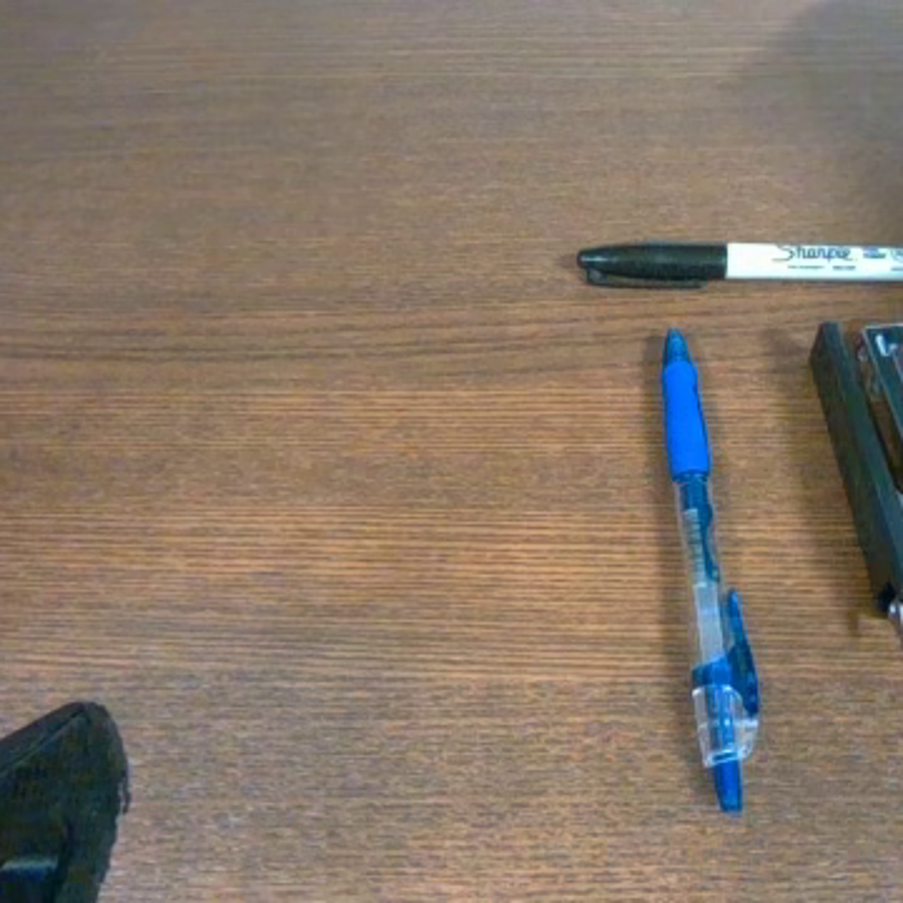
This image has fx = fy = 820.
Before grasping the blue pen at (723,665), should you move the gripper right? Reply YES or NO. YES
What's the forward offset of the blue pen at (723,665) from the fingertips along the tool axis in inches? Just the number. 3.4
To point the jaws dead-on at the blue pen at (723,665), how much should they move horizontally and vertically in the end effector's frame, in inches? 1.9 to the right, 2.5 down
